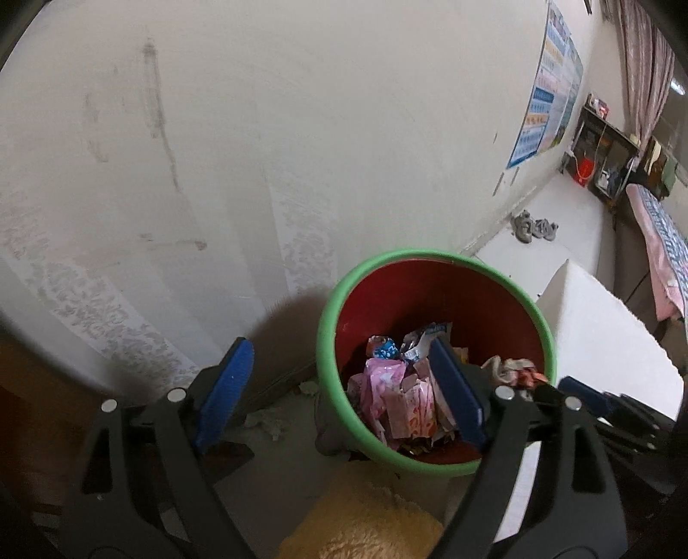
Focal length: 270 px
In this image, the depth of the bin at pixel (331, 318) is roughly 23.0 cm.
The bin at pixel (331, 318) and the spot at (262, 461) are 54.0 cm apart.
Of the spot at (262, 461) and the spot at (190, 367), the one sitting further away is the spot at (262, 461).
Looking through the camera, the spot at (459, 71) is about 27.3 cm away.
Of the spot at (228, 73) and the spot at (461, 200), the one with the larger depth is the spot at (461, 200).
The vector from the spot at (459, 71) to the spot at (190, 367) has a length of 59.1 cm.
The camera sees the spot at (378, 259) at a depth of 28.3 cm.
